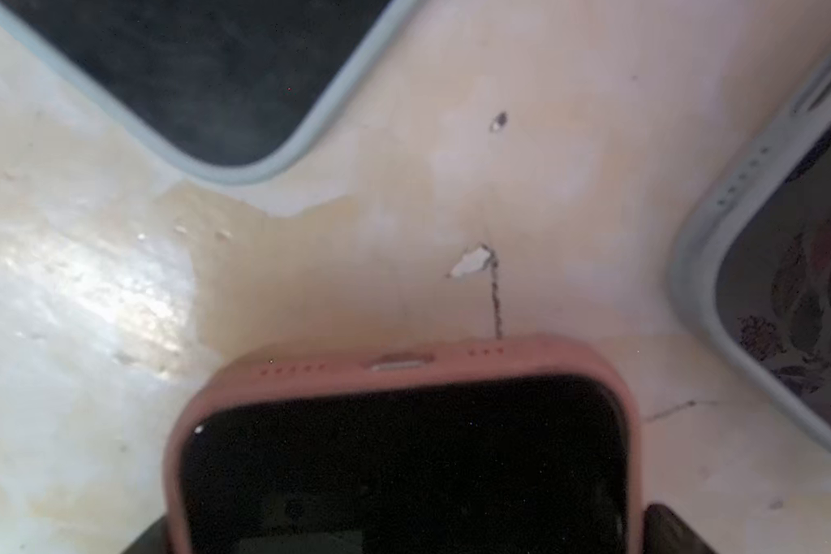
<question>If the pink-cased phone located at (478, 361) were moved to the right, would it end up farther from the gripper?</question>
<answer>Yes.</answer>
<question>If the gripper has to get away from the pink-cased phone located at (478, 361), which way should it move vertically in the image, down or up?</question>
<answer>Down.</answer>
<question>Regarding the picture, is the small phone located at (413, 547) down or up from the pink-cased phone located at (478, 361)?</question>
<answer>Down.</answer>
